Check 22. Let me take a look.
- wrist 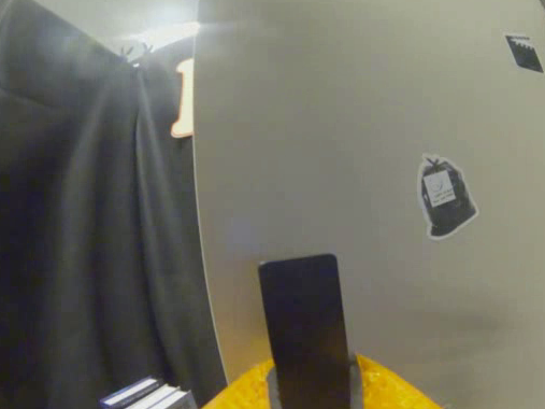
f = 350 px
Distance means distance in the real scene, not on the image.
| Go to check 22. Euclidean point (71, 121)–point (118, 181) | 0.235 meters |
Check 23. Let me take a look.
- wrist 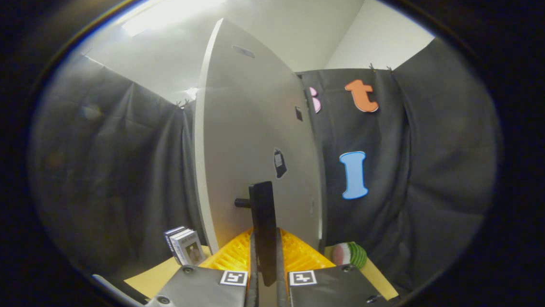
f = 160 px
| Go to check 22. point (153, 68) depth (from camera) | 1.032 meters |
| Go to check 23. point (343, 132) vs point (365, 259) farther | point (343, 132) |
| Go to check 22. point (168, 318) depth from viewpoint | 0.881 meters |
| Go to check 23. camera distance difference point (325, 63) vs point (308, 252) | 1.707 meters |
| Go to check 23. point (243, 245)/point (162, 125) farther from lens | point (162, 125) |
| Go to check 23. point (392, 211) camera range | 0.743 meters |
